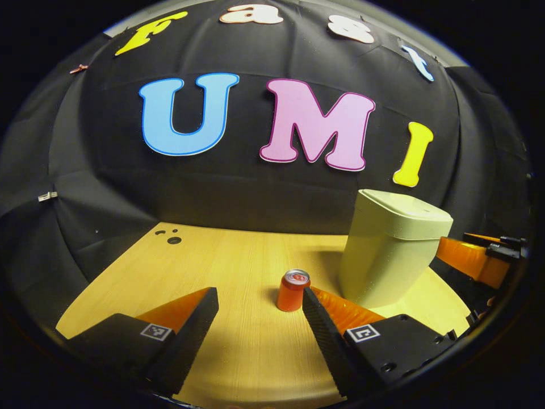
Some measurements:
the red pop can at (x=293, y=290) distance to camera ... 32.3 centimeters
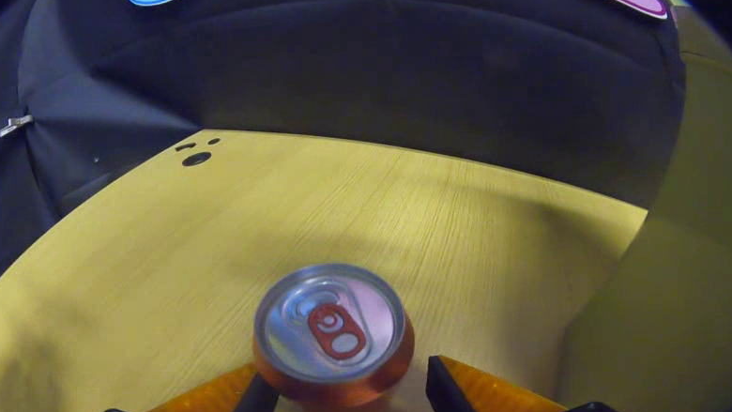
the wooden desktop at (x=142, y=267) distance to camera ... 25.5 centimeters
